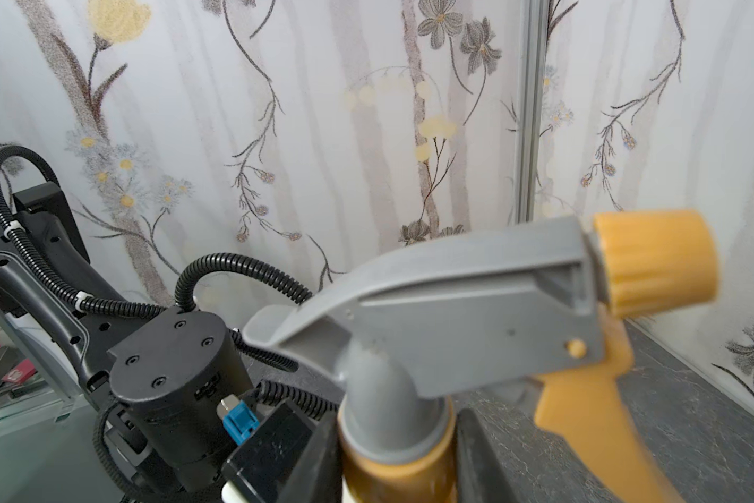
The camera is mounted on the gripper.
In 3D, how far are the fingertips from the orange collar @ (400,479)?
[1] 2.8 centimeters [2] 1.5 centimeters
2
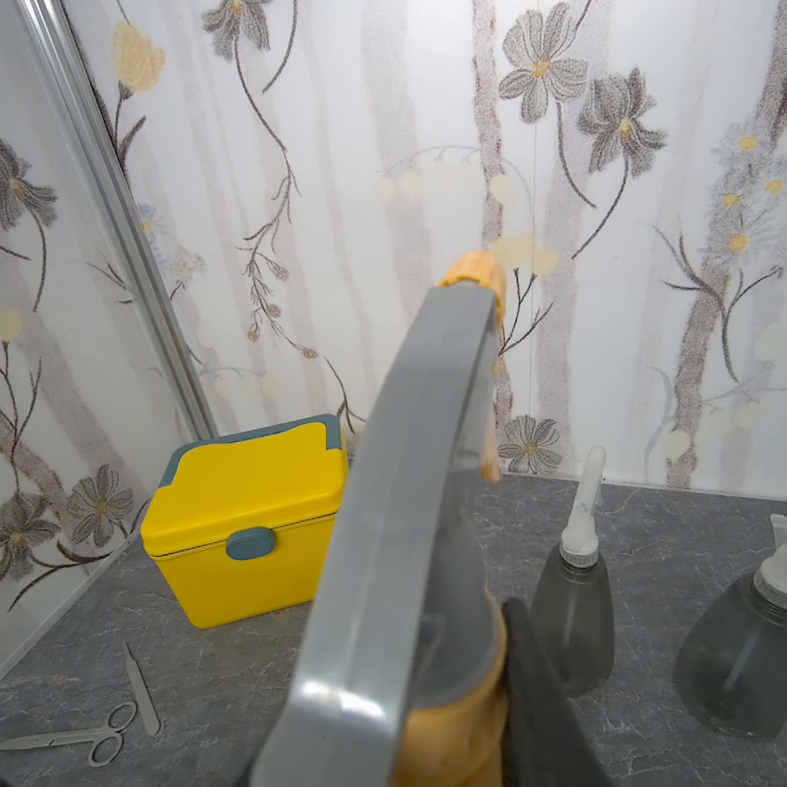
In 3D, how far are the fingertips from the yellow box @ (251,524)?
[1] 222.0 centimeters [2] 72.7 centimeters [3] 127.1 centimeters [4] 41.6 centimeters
4
